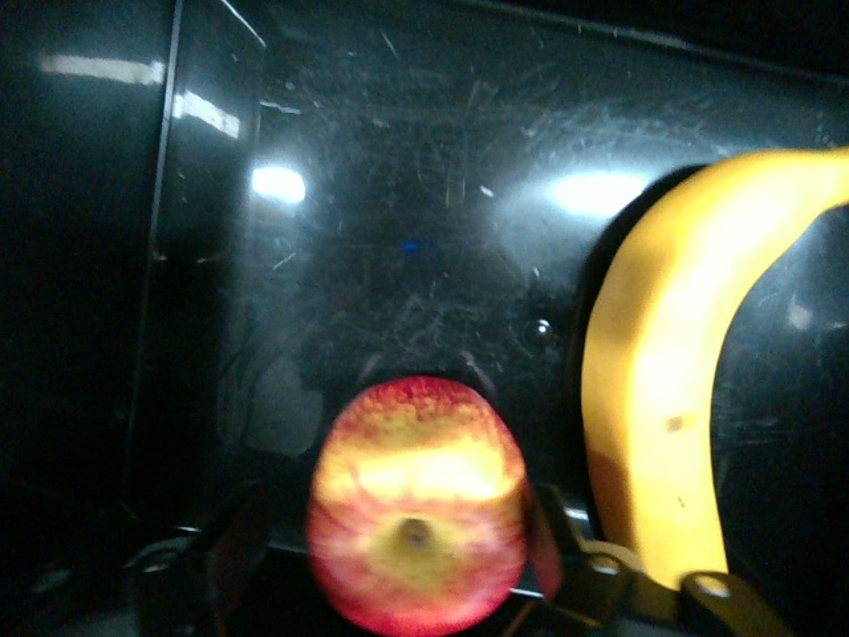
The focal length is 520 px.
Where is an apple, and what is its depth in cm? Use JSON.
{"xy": [417, 514], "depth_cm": 13.2}
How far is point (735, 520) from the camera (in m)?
0.207
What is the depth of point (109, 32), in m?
0.154
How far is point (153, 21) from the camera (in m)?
0.172
